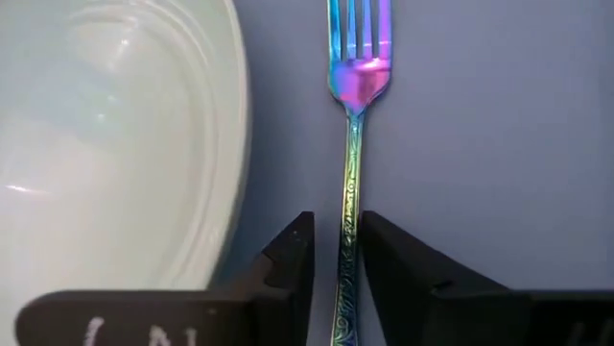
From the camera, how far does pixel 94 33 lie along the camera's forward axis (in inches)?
6.92

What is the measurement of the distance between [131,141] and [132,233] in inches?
1.75

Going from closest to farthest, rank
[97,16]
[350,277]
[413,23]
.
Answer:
[350,277] < [413,23] < [97,16]

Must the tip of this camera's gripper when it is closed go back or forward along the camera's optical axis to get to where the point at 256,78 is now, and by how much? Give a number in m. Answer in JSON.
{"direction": "forward", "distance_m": 0.030}

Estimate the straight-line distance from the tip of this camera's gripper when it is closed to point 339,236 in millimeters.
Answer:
4

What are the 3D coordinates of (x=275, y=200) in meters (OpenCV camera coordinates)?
(-0.013, 0.010, 0.124)

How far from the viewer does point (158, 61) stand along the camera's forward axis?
15.5 cm

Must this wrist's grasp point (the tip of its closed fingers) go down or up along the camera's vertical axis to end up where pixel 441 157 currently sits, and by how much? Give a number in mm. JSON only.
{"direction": "up", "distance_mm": 26}

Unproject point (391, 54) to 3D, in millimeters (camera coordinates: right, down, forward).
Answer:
(32, -47, 120)

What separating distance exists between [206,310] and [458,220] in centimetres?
9.2

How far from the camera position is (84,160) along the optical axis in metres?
0.156

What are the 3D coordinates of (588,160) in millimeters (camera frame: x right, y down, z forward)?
(88, -5, 97)

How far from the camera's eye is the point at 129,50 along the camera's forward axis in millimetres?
164

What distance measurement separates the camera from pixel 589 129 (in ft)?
0.323

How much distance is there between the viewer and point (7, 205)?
163 millimetres

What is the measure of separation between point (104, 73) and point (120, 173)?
62 millimetres

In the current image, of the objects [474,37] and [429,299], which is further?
[474,37]

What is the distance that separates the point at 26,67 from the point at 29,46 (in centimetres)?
1.4

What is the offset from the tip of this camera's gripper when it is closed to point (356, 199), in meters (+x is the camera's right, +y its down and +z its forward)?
(0.006, -0.011, 0.000)

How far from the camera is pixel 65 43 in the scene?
0.593 ft

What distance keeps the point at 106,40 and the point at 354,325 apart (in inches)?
7.54

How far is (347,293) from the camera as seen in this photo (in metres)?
0.103

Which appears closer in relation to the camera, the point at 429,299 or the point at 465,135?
the point at 429,299

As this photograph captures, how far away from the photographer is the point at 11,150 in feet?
0.568

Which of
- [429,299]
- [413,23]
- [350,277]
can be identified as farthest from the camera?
[413,23]

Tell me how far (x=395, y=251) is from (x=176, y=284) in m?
0.093

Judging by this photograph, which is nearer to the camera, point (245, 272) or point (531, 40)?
point (245, 272)
